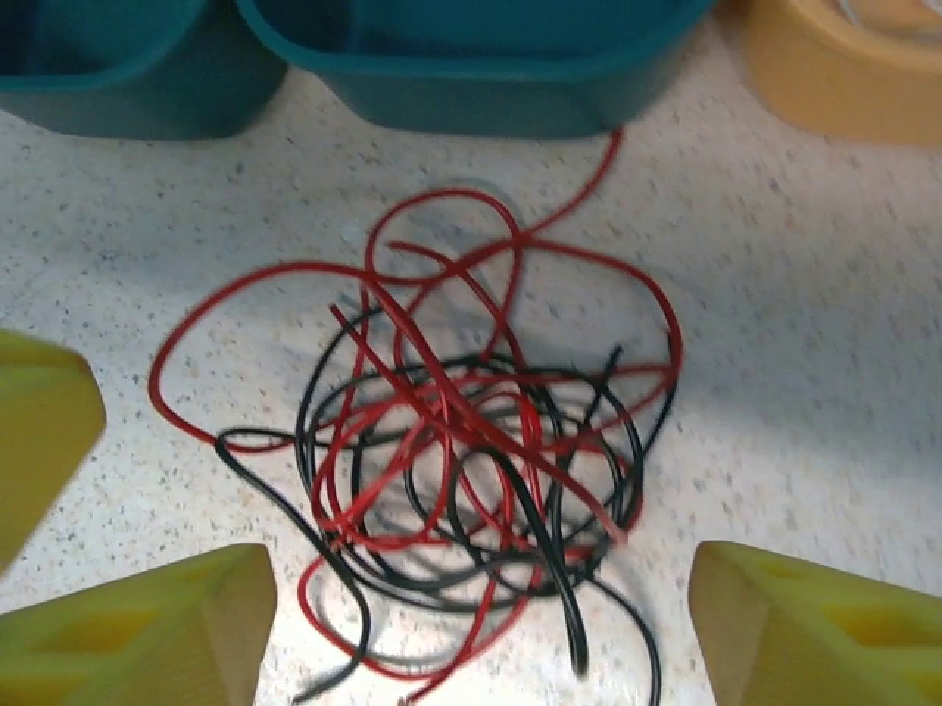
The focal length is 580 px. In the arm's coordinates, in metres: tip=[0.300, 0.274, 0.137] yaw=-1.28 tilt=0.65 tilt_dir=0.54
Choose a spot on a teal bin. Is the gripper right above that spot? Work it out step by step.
Teal bin: pixel (133, 69)
Where the gripper would land: (537, 514)
Error right in the picture ≈ -0.129 m
Error up in the picture ≈ 0.149 m
Picture right, in the arm's axes = (cos(yaw), sin(yaw)) = (cos(-1.28), sin(-1.28)) = (0.287, -0.958)
Picture up, in the arm's axes = (-sin(yaw), cos(yaw)) = (0.958, 0.287)
Move = error right × picture right + error up × picture up = -0.129 × (0.287, -0.958) + 0.149 × (0.958, 0.287) = (0.106, 0.166) m
New position = tip + move = (0.300, 0.274) + (0.106, 0.166) = (0.406, 0.440) m
Length of the move = √(0.106² + 0.166²) = 0.197 m
Lined up (within 0.02 m)? 0.197 ≥ 0.02, so no
